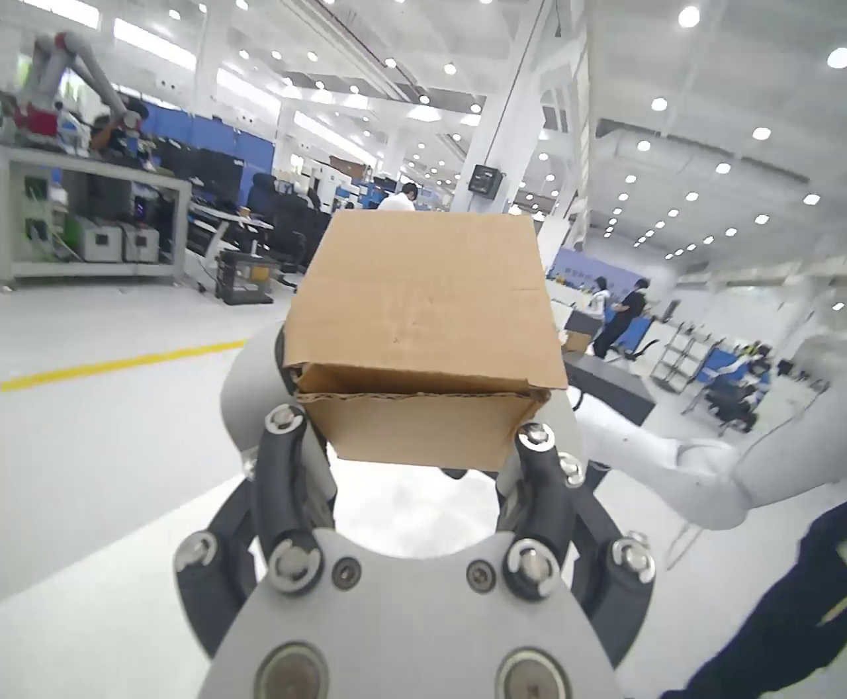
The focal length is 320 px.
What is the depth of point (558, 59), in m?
5.158
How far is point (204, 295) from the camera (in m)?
2.825
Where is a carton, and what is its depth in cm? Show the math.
Pixel: (423, 316)
Endpoints: (283, 337), (560, 343)
Apparent size = √((560 − 283)² + (343 − 337)²) = 277 px
Actual size ≈ 7.8 cm
Depth = focal length × actual size / apparent size = 320 × 7.8 / 277 = 9.0 cm
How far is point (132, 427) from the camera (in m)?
1.319
